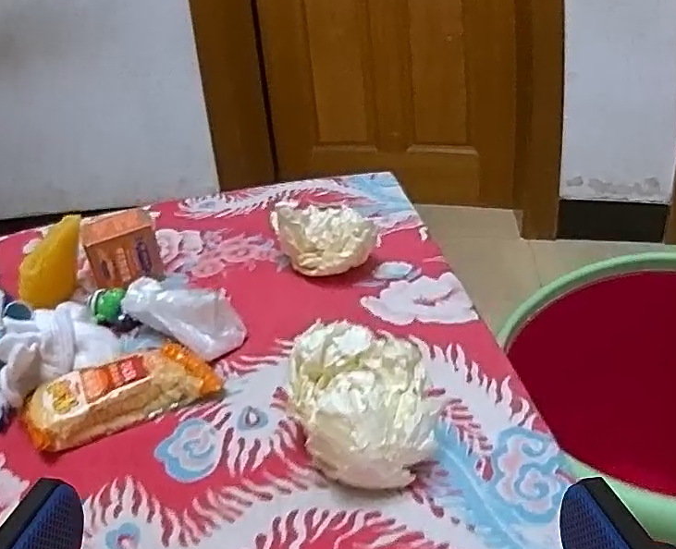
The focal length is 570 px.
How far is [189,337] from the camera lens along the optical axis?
11.85 inches

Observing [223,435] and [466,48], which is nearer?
[223,435]

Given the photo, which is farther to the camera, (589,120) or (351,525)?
(589,120)

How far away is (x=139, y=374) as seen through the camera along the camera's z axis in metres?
0.265

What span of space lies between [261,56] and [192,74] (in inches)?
12.25

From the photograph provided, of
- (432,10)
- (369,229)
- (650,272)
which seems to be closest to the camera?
(369,229)

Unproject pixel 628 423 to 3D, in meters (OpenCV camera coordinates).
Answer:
(0.261, 0.129, 0.452)

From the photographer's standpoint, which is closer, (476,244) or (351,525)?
(351,525)

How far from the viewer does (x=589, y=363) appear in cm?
42.6

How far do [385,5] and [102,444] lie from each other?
63.29 inches

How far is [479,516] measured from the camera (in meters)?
0.200

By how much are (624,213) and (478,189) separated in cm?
47.4

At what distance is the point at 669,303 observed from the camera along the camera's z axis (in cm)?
39.1

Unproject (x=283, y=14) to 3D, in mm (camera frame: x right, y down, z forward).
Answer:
(-165, -814, 1651)

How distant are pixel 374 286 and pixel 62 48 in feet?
5.216

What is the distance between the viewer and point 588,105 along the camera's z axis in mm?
1380

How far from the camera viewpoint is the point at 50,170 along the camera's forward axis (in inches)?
67.77

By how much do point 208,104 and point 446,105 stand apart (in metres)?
0.705

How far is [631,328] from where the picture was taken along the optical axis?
1.346 ft

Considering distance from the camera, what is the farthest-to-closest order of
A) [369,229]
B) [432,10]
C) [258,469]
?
[432,10] > [369,229] > [258,469]

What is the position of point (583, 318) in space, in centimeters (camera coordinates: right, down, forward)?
(18.6, 3.1, 40.7)

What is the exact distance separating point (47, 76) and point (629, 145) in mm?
1727

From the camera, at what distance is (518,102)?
1.569m
